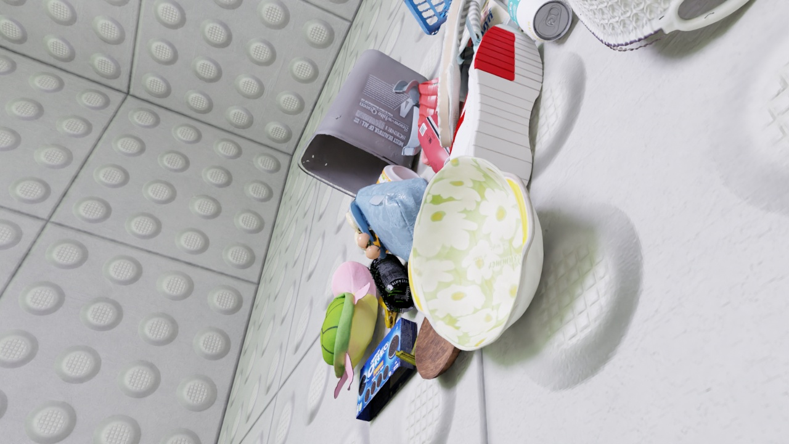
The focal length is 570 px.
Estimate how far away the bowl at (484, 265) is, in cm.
56.4
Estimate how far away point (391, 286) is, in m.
0.822
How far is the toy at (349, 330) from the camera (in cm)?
91.9
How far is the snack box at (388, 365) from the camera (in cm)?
79.7
